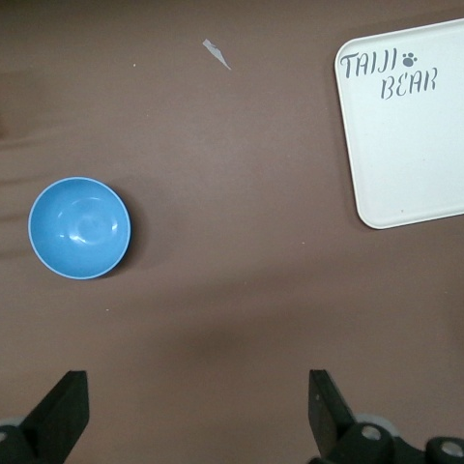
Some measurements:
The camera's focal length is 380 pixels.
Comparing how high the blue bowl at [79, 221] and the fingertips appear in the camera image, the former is higher.
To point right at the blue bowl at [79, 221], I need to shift 7.5 inches left and 2.0 inches up.
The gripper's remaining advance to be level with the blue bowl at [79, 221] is 14.3 inches.
